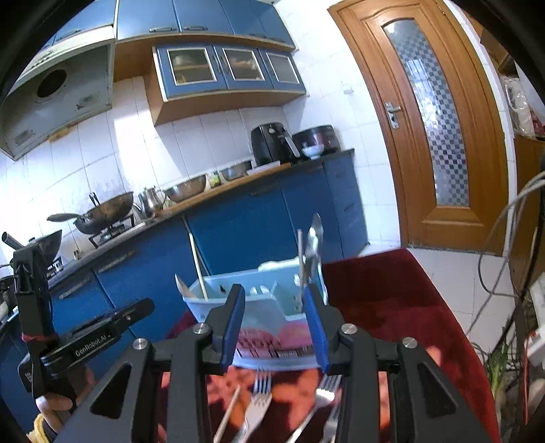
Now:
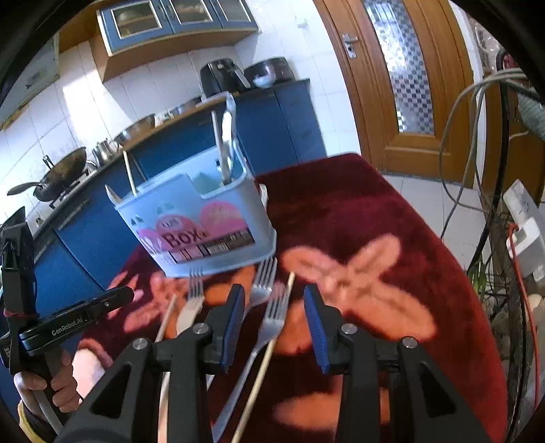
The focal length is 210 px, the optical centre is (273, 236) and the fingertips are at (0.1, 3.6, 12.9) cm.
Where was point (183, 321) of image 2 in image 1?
[251, 417]
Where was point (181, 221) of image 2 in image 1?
[260, 332]
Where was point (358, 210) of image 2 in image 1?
[409, 321]
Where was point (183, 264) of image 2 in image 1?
[248, 359]
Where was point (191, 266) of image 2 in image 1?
[256, 362]
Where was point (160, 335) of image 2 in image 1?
[224, 420]
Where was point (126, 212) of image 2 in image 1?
[197, 308]
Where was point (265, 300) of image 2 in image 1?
[329, 403]
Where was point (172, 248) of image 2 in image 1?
[242, 347]
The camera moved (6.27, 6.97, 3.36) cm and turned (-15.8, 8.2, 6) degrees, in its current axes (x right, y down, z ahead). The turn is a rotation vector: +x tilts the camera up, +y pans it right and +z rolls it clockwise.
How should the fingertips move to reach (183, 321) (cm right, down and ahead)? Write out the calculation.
Match in image 1: (251, 417)
Lens distortion: too large to triangulate
Depth: about 20.1 cm
Right of the camera: about -9.9 cm
Down from the camera: about 9.3 cm
Offset = (right, down, depth) - fingertips = (-9.9, 9.3, 20.1) - (0.1, 3.6, 12.9) = (-10.0, 5.7, 7.2) cm
Would closing now pinch that exact spot? no
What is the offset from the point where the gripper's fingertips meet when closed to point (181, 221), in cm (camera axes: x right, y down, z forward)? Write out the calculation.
Match in image 1: (260, 332)
Lens distortion: too large to triangulate
Depth: about 22.5 cm
Right of the camera: about -10.6 cm
Down from the camera: about -1.8 cm
Offset = (right, down, depth) - fingertips = (-10.6, -1.8, 22.5) - (0.1, 3.6, 12.9) = (-10.7, -5.4, 9.6) cm
Would closing now pinch that exact spot? no
